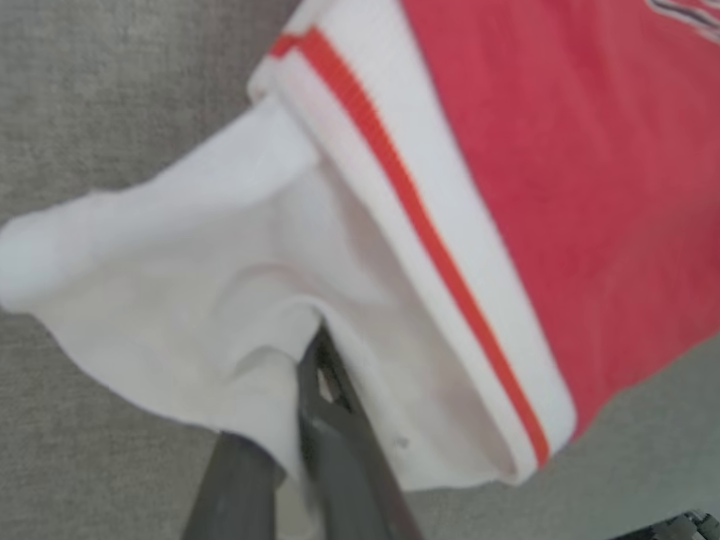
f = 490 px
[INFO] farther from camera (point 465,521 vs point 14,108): Point 465,521
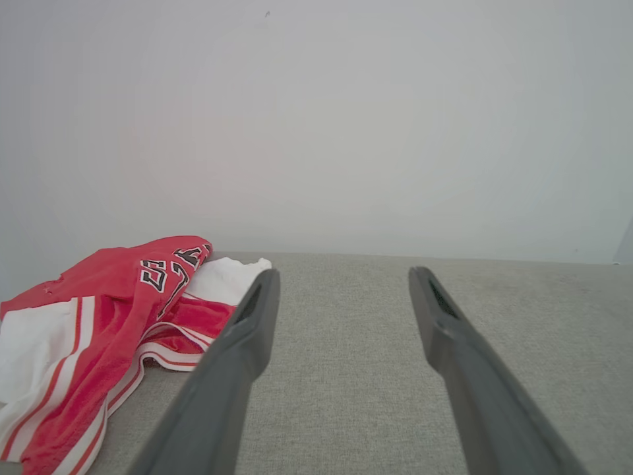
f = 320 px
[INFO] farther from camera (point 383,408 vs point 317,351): Point 317,351
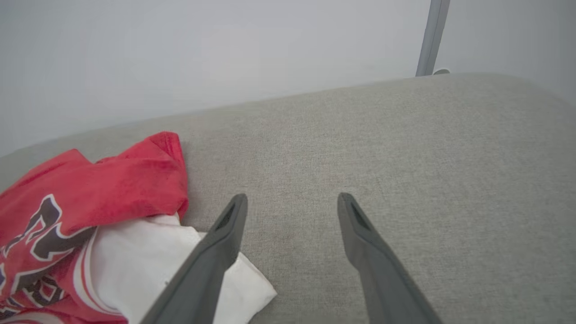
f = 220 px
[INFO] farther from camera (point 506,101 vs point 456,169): Point 506,101
